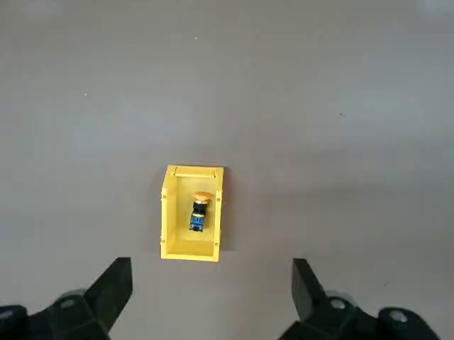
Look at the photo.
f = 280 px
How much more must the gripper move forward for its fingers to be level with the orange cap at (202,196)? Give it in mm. 414 millimetres.
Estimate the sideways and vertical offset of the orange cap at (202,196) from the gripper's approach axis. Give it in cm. 5.2 centimetres to the left, then 4.9 centimetres down.
